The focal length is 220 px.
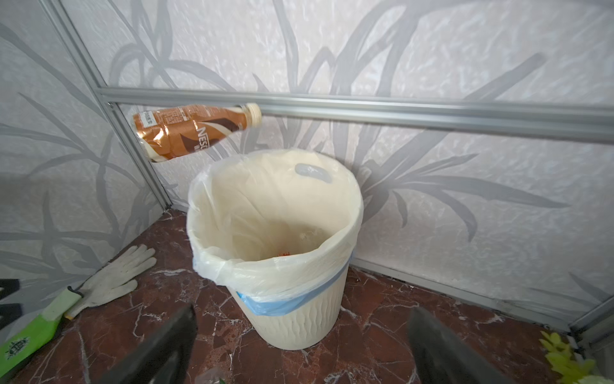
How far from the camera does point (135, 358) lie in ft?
0.216

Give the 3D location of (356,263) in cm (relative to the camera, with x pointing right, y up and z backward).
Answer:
(15.3, -17.5, -57.7)

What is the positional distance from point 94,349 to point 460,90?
2.762 feet

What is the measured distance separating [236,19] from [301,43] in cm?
12.6

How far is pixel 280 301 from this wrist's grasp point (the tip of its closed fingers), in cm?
18.0

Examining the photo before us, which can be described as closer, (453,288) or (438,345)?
(438,345)

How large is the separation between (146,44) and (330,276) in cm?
59.9

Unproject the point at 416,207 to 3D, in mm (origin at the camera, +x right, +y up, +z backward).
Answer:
(245, -27, -449)

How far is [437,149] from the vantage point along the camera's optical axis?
0.370 m

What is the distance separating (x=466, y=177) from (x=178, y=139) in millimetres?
459

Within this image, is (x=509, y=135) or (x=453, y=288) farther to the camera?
(x=453, y=288)

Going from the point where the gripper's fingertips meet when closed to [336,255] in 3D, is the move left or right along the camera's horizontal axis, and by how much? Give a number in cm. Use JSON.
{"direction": "right", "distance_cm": 4.8}

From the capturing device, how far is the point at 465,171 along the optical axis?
0.372 metres

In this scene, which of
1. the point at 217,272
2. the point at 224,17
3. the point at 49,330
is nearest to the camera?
the point at 217,272

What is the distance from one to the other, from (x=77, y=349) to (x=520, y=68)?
931mm

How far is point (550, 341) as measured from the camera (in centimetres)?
37.9

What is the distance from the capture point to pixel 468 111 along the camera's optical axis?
0.293m

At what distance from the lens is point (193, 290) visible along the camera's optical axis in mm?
557

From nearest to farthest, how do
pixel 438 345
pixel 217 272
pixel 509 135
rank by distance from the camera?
pixel 438 345, pixel 217 272, pixel 509 135

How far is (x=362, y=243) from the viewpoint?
569mm

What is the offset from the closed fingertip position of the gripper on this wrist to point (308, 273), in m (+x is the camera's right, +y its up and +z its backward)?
(0.012, -0.036, -0.155)

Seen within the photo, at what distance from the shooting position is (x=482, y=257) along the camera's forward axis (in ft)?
1.478

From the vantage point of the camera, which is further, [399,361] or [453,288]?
[453,288]

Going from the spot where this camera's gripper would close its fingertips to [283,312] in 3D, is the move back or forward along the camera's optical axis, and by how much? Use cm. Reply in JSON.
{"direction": "forward", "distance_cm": 17.7}

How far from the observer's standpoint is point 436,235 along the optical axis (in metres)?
0.466

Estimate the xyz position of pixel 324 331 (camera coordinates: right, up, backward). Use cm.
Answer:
(5.2, -25.7, -43.1)

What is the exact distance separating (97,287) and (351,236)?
700 mm
